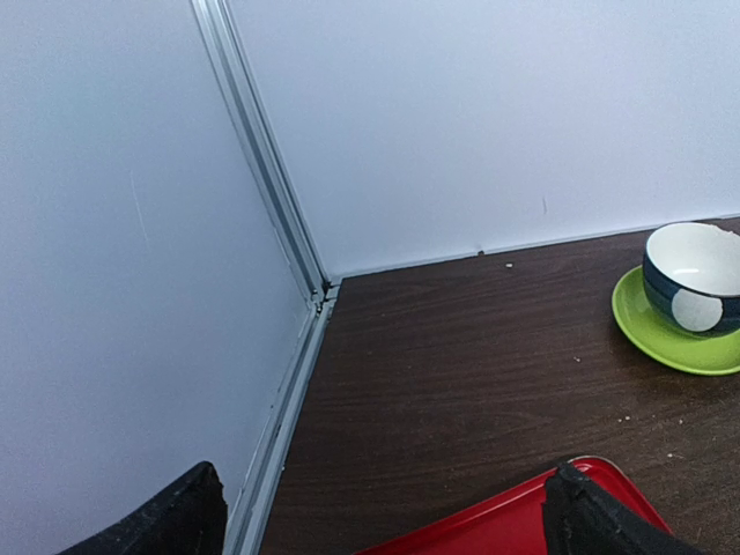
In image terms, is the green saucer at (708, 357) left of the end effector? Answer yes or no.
no

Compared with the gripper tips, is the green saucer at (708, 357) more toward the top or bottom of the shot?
The green saucer at (708, 357) is nearer the top of the shot than the gripper tips.

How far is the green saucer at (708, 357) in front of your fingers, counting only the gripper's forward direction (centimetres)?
Still 12 centimetres.

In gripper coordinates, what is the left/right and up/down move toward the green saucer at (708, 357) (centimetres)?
You'd move 26 centimetres to the right and 6 centimetres down.

